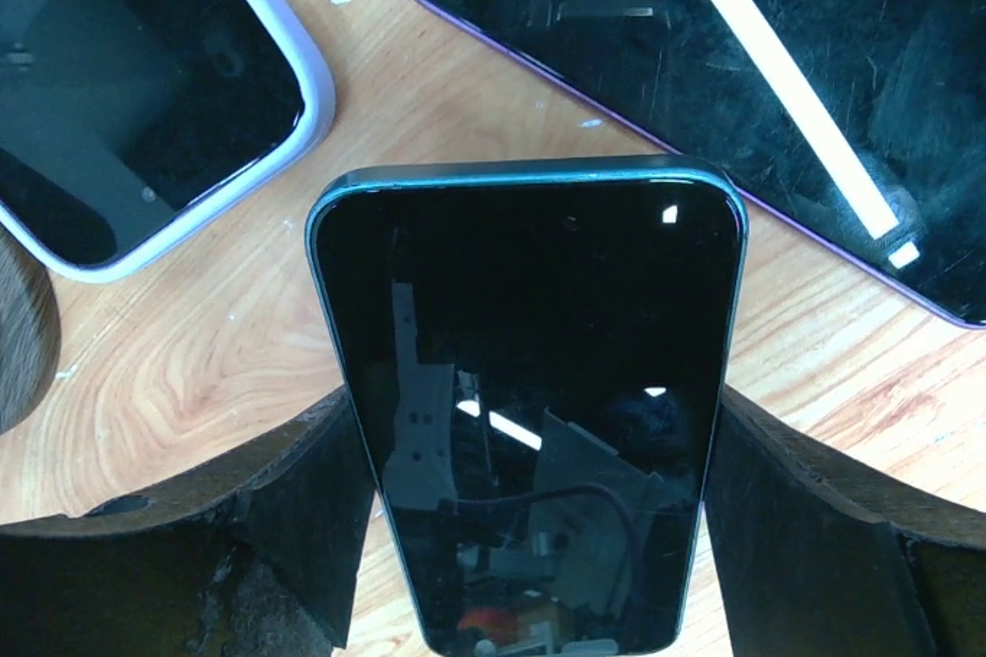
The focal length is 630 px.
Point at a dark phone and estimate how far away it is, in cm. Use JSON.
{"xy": [526, 282], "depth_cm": 10.5}
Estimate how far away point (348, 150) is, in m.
0.132
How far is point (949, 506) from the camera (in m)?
0.078
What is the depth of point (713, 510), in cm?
13.3
